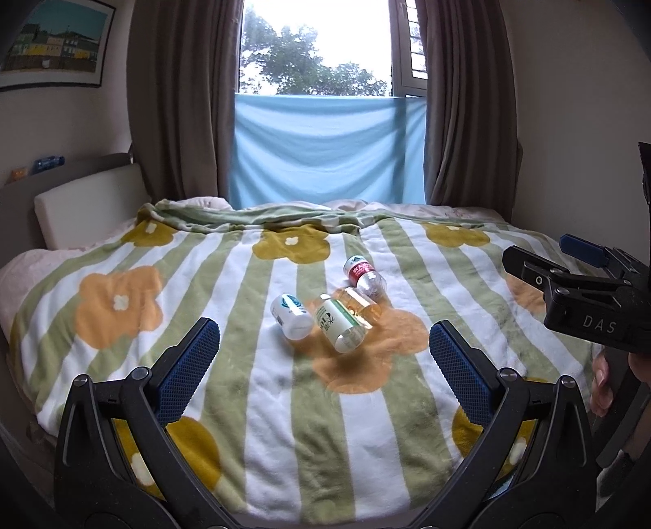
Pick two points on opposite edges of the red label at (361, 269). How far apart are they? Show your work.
Real span ≈ 6.5 cm
Edges: (349, 280), (369, 263)
Span in the image = √((369 - 349)² + (280 - 263)²) = 26 px
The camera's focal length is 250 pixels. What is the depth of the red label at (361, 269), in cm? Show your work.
Distance from the camera = focal length · real span / span in the image = 250 · 6.5 / 26 = 62.5 cm
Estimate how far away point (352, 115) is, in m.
1.161
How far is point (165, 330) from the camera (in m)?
0.449
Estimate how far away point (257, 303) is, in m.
0.574
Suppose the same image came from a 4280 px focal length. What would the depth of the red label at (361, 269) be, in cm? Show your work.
Distance from the camera = focal length · real span / span in the image = 4280 · 6.5 / 26 = 1070.0 cm
